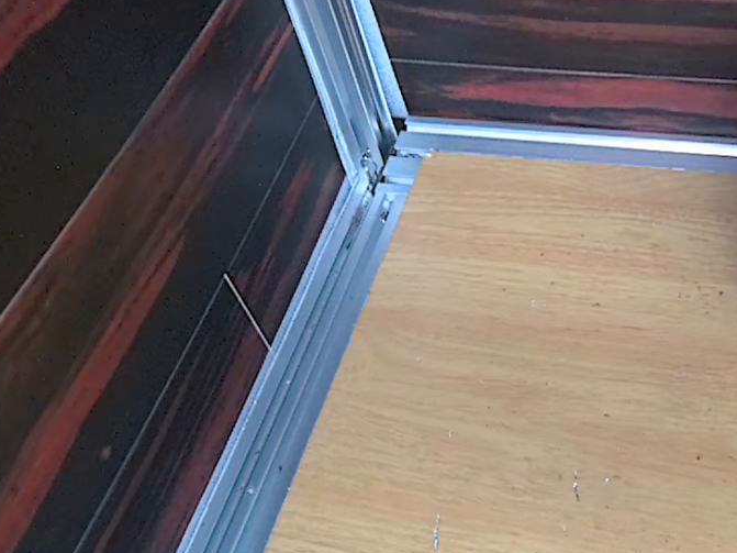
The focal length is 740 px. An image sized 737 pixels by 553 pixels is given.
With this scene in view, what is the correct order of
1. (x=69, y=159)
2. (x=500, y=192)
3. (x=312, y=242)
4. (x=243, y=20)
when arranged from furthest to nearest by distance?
(x=312, y=242)
(x=500, y=192)
(x=243, y=20)
(x=69, y=159)

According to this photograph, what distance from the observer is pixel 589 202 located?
536 mm

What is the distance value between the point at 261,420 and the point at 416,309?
0.13 meters

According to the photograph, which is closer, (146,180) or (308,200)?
(146,180)

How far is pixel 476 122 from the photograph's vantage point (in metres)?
0.62

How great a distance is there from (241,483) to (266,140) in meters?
0.22

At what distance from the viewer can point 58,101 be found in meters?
0.40

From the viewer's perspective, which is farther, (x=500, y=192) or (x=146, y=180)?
(x=500, y=192)

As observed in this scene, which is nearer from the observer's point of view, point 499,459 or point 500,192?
point 499,459

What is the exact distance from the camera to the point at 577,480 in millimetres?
406

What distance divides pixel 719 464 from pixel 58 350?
13.95 inches

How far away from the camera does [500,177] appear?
575 mm

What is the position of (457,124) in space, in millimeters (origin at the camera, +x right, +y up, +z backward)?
(79, 115, -623)

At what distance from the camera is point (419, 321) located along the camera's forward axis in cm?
51.1

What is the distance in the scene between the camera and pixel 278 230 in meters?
0.57

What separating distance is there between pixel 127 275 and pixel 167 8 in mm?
139

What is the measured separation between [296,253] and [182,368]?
136mm

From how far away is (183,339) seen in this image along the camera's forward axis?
0.49 m

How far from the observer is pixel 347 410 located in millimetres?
483

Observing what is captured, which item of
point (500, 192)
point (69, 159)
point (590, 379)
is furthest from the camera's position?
point (500, 192)

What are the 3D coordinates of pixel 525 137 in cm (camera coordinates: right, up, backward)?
(12.9, 10.2, -59.2)

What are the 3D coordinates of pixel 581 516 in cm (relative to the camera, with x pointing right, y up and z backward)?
(12.1, -12.7, -39.3)

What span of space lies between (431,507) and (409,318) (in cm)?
13.4
